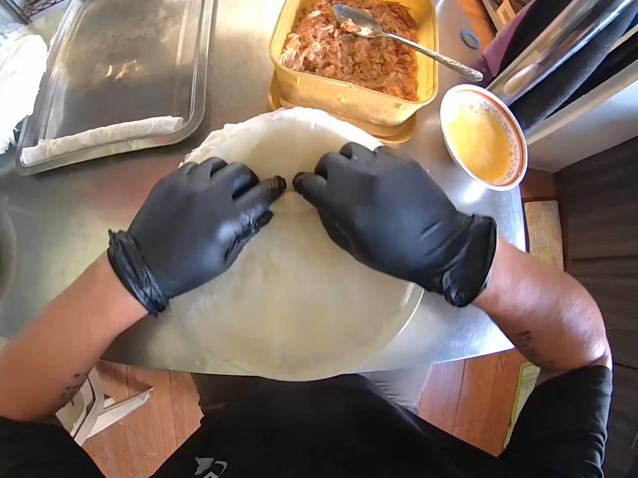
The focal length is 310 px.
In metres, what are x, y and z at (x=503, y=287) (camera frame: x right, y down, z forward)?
(0.139, 0.035, 0.197)

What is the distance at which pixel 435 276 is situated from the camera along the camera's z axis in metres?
0.202

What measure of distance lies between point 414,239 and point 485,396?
1432 mm

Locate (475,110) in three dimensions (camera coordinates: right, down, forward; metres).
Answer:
(0.192, -0.152, 0.309)

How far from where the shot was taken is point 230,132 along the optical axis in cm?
25.7

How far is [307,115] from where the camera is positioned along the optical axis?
27.2 centimetres

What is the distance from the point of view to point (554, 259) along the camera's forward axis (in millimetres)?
1211

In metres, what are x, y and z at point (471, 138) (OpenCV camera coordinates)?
(0.180, -0.114, 0.309)

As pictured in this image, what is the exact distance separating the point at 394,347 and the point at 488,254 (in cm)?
31.0

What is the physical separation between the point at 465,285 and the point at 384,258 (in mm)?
63

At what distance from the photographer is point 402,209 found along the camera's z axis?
0.656 feet

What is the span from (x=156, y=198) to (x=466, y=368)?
1.332m

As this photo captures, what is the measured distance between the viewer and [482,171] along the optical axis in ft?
0.994

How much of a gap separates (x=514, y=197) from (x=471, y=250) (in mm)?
202

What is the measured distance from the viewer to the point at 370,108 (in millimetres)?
275

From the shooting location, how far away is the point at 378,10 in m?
0.282

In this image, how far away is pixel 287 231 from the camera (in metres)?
0.273
